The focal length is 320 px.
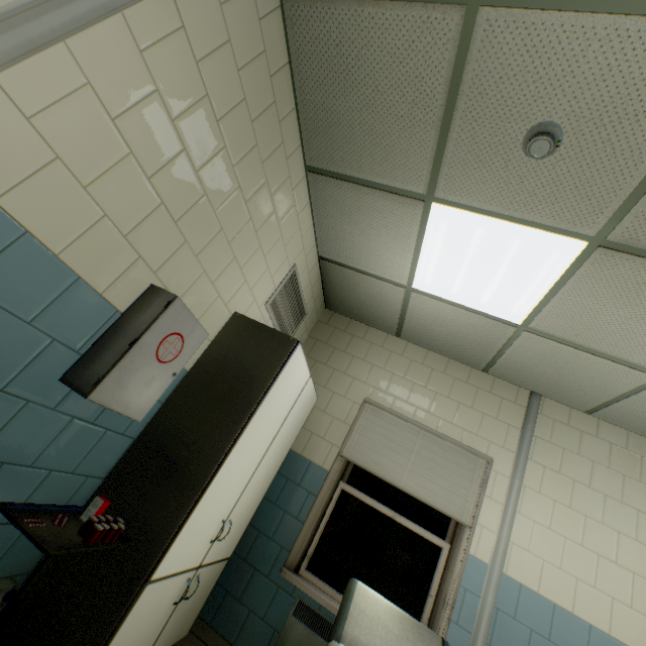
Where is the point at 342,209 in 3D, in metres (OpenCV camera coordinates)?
(0.16, -0.94, 2.67)

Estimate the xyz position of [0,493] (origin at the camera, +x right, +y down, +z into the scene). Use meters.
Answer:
(-1.38, 0.73, 1.38)

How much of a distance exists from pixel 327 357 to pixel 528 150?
108 inches

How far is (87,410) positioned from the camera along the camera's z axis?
1.61 m

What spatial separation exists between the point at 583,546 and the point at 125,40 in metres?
4.43

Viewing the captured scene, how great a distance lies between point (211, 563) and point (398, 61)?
3.32m

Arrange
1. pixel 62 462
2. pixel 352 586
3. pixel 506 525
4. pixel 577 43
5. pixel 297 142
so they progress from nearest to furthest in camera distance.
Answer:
pixel 577 43, pixel 62 462, pixel 297 142, pixel 352 586, pixel 506 525

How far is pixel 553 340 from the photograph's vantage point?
2.69 metres

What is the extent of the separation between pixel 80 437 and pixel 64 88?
152 centimetres

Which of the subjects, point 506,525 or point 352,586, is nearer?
point 352,586

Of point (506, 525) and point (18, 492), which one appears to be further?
point (506, 525)

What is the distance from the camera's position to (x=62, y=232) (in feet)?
4.01

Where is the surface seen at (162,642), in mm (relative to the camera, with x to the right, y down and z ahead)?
(-1006, 1996, 2018)

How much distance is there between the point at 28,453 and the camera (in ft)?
4.69

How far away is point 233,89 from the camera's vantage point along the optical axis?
167 centimetres

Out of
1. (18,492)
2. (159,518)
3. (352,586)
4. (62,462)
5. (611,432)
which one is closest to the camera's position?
(18,492)

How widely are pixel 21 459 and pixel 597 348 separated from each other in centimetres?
365

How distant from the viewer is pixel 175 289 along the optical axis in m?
1.82

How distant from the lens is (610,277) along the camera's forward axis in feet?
6.62

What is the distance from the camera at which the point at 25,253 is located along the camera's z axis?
45.1 inches

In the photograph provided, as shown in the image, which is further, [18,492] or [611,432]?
[611,432]

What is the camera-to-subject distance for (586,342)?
2525 mm

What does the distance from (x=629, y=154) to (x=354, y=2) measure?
4.88 ft
